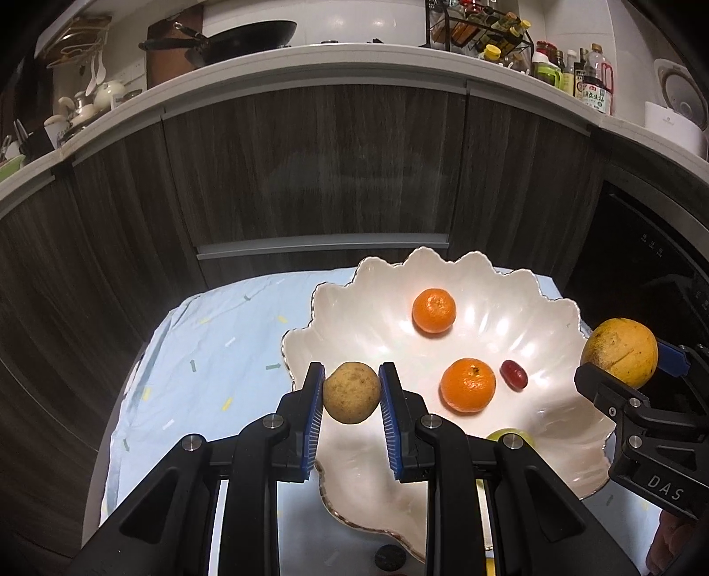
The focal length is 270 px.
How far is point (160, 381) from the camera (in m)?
0.226
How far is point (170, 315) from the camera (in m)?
0.307
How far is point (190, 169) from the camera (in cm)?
43.4
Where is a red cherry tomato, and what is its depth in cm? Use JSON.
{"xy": [513, 372], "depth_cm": 21.5}
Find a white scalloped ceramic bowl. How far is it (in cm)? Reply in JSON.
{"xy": [360, 321], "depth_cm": 25.8}
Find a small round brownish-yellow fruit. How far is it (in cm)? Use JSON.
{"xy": [353, 388], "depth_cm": 10.2}
